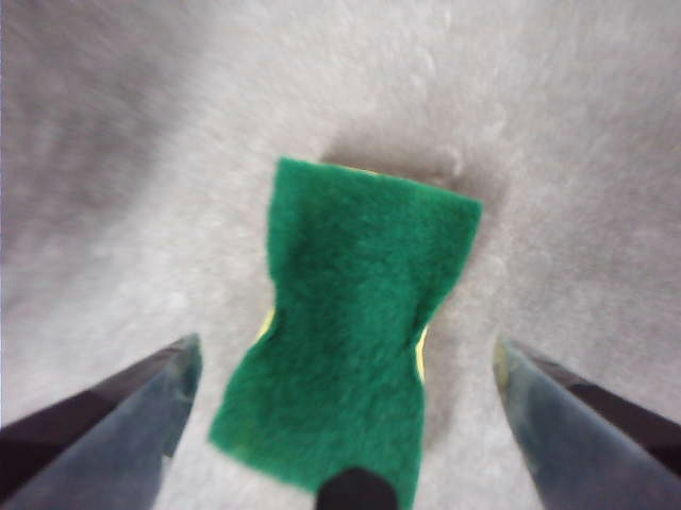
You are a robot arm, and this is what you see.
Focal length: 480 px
The lateral offset of the sponge at x=367, y=249 from the gripper fingertips is 0.2 inches to the right.
The fingertips would draw even with the sponge at x=367, y=249 after a forward move of 0.8 inches.
